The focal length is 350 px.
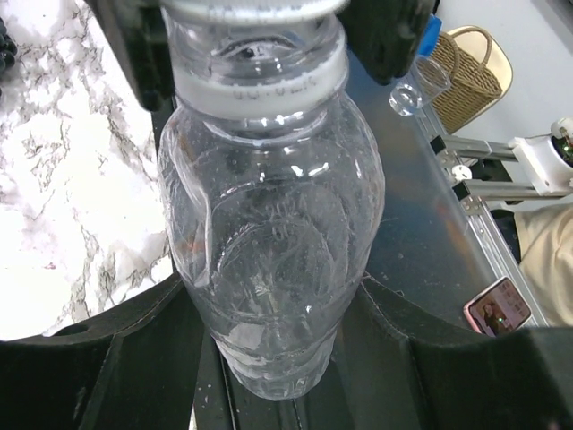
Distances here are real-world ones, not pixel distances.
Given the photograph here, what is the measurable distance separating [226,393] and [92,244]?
0.197 meters

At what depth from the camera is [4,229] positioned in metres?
0.315

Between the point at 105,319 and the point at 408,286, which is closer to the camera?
the point at 105,319

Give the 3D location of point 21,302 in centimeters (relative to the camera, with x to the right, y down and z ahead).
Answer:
(-22.8, 7.1, 29.6)

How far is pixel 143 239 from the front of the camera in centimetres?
37.0

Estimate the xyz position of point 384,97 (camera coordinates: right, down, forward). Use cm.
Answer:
(20.1, -25.6, 73.3)

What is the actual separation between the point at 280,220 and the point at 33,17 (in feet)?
1.785

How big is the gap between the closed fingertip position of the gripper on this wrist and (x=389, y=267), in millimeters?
396

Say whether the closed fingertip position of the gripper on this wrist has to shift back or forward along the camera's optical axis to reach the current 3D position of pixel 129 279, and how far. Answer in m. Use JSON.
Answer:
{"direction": "forward", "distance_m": 0.196}

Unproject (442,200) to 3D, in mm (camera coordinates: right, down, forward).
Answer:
(288, -36, 654)

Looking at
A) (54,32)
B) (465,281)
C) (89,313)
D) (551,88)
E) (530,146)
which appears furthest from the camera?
(551,88)

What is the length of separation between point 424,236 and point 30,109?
567 millimetres

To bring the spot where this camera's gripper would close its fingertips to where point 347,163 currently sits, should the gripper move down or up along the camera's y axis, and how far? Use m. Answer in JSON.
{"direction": "up", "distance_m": 0.032}

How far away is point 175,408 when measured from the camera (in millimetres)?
97

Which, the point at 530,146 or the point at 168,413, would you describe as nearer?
the point at 168,413

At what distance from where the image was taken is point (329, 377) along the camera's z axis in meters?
0.387

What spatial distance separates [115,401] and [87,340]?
13 mm

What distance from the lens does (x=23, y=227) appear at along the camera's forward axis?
1.060ft

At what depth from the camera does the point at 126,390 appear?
6.8 centimetres

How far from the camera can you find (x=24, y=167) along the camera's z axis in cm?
34.8

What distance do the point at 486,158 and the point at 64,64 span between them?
2.708ft

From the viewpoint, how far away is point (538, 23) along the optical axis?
1369 millimetres

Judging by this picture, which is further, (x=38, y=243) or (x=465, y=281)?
(x=465, y=281)

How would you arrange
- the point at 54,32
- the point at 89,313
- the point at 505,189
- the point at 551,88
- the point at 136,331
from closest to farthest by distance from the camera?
the point at 136,331 < the point at 89,313 < the point at 54,32 < the point at 505,189 < the point at 551,88

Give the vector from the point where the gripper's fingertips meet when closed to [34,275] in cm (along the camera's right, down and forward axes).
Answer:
(-22.1, 3.1, 16.0)

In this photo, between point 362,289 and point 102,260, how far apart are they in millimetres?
313

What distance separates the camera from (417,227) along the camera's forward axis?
1.910ft
